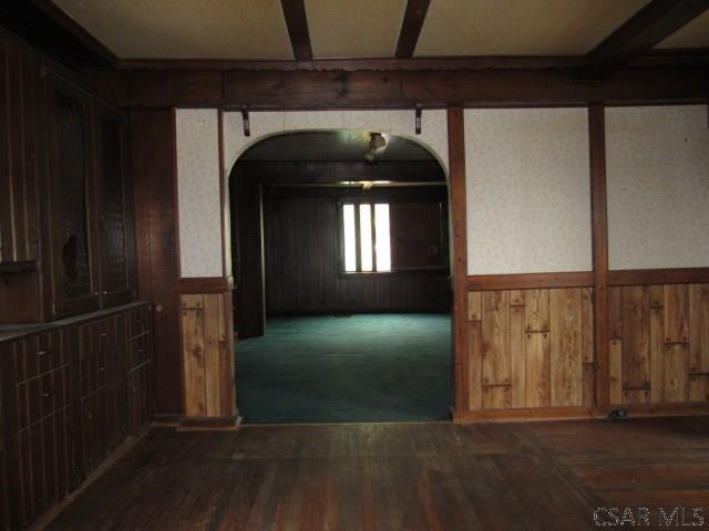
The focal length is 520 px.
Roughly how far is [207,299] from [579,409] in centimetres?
296

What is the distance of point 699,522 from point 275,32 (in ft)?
11.6

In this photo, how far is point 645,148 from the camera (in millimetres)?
4016

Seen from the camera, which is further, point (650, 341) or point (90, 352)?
point (650, 341)

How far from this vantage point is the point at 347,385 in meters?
5.09

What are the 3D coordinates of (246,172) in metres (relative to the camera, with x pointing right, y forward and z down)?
(-1.71, 8.26, -1.48)

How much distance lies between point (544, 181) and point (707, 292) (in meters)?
1.52

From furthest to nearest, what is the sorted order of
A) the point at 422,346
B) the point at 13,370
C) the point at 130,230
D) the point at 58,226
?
the point at 422,346, the point at 130,230, the point at 58,226, the point at 13,370

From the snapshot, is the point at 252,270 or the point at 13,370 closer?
the point at 13,370

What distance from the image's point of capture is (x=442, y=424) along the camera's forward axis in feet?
12.8

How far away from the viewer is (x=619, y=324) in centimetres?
401

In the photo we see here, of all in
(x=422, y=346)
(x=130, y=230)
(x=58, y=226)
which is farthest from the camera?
(x=422, y=346)

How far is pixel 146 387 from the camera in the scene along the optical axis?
12.6 feet

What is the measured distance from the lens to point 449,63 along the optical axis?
3830mm

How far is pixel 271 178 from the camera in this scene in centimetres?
853

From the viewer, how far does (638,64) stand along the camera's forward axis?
388cm

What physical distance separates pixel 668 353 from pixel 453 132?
2374 mm

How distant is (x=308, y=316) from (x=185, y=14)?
8181 millimetres

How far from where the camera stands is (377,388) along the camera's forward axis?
4.94 m

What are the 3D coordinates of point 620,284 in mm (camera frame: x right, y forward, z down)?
(2045, 4004, 149)

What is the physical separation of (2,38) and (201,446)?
8.60 ft

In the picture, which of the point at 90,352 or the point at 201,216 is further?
the point at 201,216

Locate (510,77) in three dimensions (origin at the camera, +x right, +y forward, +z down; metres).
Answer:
(1.17, 3.92, -1.41)
